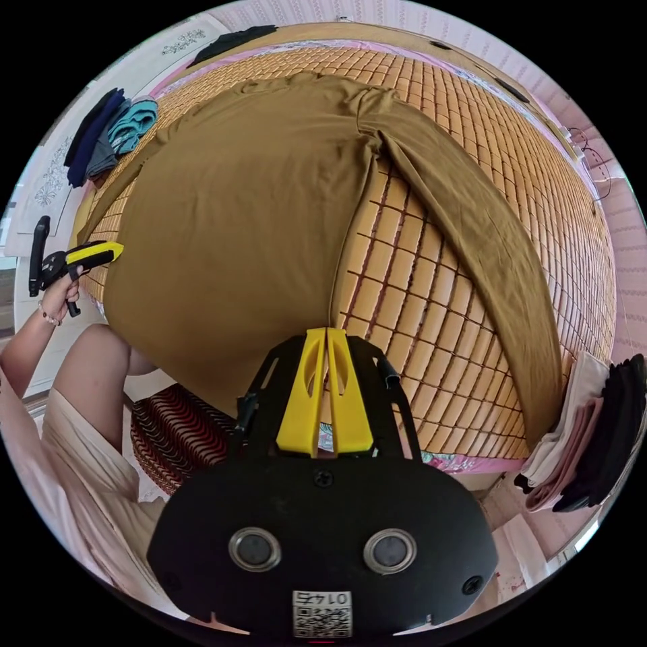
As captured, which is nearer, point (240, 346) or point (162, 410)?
point (240, 346)

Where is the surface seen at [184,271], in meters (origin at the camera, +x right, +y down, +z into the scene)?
(-0.162, -0.065, 0.177)

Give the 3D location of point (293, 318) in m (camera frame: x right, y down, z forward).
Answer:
(-0.029, -0.009, 0.170)

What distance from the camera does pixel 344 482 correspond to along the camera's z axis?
0.138 feet

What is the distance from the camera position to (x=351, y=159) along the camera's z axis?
5.68 inches

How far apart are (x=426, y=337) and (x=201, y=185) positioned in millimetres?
310

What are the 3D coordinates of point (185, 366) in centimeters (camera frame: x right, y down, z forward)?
(-17.3, 4.7, 19.5)

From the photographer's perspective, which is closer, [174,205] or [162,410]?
[174,205]

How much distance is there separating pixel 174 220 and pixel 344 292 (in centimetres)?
23.6

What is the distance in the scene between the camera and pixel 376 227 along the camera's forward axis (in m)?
0.154

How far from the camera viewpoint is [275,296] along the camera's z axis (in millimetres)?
169

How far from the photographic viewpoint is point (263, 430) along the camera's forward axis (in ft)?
0.197

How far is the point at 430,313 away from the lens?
158 millimetres

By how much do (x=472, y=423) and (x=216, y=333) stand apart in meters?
0.305

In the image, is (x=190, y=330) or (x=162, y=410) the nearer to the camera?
(x=190, y=330)

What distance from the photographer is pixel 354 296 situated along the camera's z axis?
16.4cm

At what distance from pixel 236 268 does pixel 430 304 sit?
0.624 feet

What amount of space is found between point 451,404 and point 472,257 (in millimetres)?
150

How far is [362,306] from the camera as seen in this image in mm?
164

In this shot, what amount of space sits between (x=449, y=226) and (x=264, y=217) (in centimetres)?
17.8

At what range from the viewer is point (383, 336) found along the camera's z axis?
16.5cm
